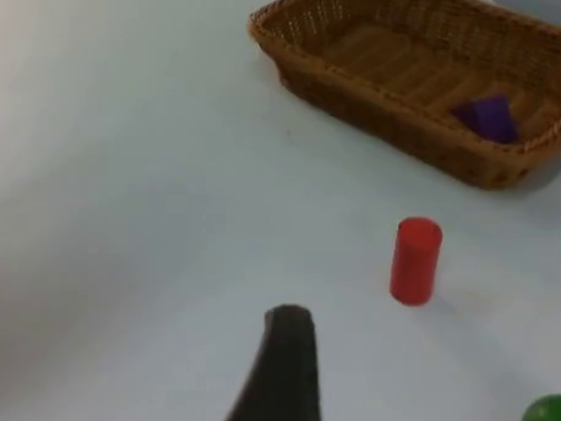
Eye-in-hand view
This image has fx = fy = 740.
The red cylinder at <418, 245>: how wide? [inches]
I'd say 1.1 in.
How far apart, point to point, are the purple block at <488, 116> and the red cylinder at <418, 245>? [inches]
8.1 in or so.
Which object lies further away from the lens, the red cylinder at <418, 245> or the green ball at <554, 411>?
The red cylinder, by depth.
